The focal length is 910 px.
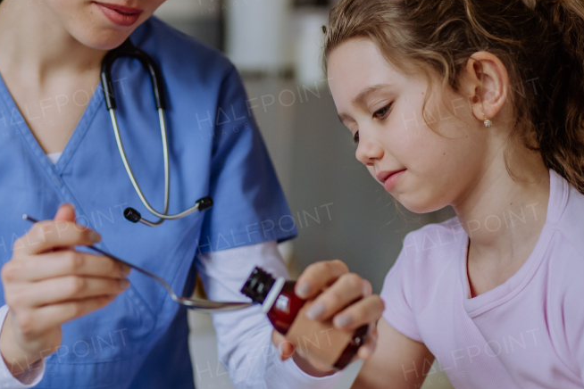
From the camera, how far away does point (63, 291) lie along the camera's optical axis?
78 centimetres

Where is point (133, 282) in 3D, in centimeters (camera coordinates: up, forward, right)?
(-11, 112, -20)

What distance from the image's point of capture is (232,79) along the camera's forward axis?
1.23 m

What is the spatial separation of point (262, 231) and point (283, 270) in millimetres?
65

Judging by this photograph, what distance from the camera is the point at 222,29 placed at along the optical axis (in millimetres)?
2571

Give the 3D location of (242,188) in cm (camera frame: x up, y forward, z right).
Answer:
(1, 119, -6)

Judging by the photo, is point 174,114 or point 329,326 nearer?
point 329,326

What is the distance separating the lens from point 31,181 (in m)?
1.08

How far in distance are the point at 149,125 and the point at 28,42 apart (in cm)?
19

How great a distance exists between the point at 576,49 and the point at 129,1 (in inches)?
20.1

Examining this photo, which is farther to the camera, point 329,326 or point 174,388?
point 174,388

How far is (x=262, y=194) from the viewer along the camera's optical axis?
1211mm

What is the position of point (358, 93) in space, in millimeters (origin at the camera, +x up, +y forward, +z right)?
(106, 971, 69)

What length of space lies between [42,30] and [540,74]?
594 millimetres

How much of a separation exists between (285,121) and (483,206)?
1.60 meters

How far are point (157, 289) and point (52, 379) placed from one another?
169 millimetres

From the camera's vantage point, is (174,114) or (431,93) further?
(174,114)

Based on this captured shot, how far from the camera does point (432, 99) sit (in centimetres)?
96

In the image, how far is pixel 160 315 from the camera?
113 centimetres

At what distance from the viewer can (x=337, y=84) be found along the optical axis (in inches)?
39.3

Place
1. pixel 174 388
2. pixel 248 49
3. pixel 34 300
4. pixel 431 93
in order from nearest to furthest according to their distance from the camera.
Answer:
pixel 34 300 → pixel 431 93 → pixel 174 388 → pixel 248 49

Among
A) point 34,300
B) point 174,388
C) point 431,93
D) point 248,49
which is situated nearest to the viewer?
point 34,300

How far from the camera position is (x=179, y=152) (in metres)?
1.17
